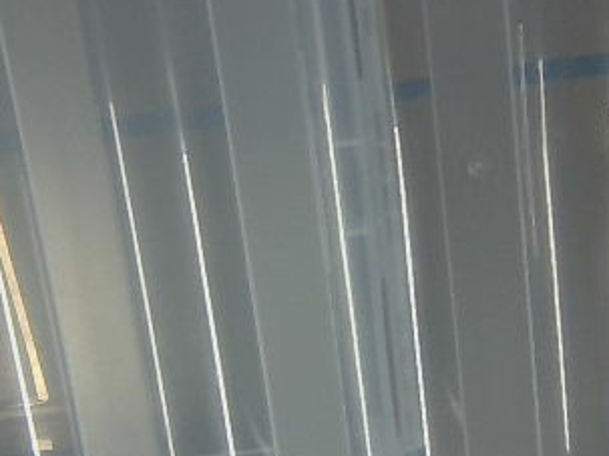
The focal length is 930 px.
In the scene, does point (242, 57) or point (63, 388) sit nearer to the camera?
point (242, 57)

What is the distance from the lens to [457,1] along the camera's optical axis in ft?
0.890

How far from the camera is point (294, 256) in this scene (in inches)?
11.46

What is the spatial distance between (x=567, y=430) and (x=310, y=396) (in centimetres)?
8.4

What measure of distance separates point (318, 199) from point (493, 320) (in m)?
0.066

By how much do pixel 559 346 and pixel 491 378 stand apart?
0.024 metres

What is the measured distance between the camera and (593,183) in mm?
276

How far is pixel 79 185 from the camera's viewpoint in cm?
29.4

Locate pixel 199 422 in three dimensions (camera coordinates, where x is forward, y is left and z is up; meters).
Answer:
(0.306, 0.034, -0.063)

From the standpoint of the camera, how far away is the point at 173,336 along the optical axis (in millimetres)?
301

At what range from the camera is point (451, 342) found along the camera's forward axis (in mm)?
291

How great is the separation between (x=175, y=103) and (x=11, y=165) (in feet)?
0.178

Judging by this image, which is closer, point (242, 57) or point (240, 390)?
point (242, 57)

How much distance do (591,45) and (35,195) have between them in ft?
0.567

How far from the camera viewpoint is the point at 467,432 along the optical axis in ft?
0.970

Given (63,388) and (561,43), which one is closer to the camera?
(561,43)

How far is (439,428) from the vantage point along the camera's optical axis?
29.7 centimetres

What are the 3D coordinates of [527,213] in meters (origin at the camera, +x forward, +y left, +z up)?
(0.280, -0.068, 0.004)

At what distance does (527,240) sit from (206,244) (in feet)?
0.325

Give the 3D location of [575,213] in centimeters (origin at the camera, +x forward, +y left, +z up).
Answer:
(27.9, -8.2, 0.5)

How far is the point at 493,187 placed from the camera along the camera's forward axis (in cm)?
28.0
